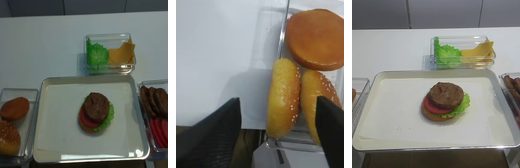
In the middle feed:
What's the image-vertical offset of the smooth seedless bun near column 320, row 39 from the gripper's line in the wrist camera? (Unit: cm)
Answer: up 3.4
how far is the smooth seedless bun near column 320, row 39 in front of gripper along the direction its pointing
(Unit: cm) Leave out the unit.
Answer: 12.1
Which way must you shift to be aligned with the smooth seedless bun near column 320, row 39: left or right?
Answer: right
